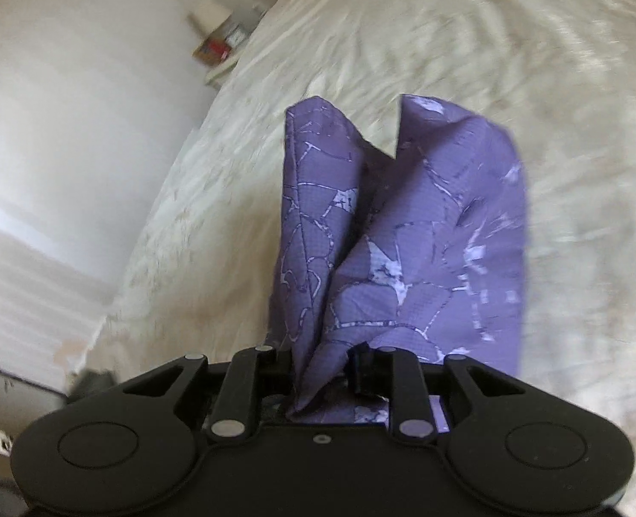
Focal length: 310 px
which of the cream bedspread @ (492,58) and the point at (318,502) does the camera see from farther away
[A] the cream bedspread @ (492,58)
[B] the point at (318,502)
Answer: [A]
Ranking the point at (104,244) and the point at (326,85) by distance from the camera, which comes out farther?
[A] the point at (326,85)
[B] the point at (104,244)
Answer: [B]
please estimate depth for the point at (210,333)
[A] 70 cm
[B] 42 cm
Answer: [B]
